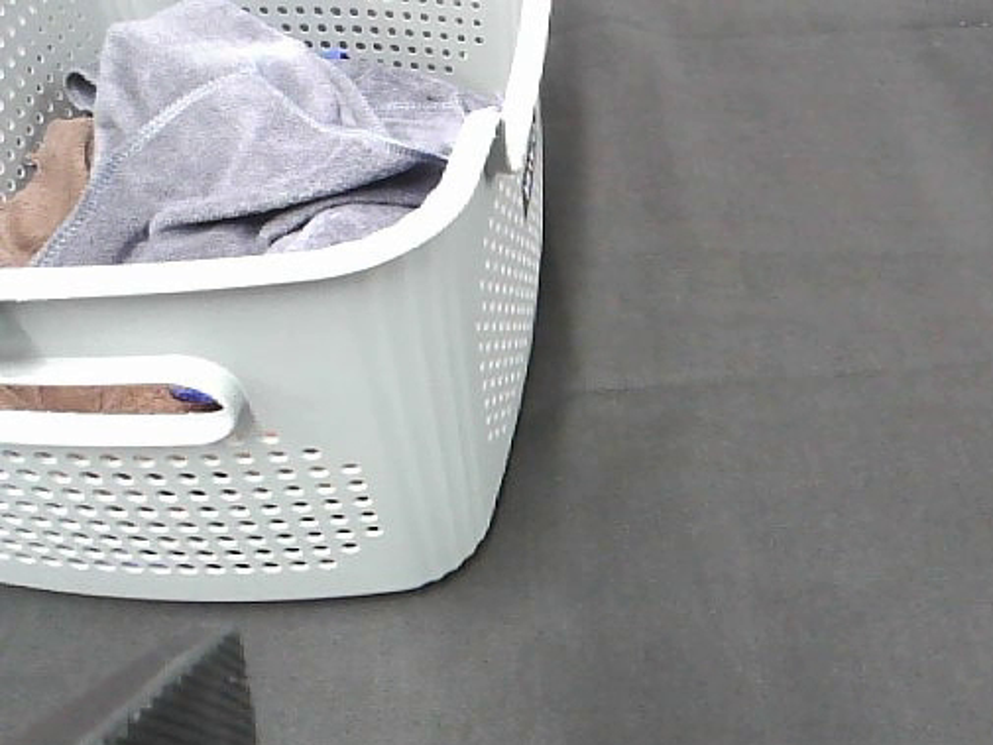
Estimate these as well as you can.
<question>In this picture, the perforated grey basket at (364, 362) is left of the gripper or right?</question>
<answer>left</answer>
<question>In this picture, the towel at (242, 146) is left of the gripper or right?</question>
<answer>left</answer>
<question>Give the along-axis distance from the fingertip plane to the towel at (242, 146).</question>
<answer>36 centimeters</answer>
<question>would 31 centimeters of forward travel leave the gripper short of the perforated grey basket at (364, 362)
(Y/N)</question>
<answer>N</answer>
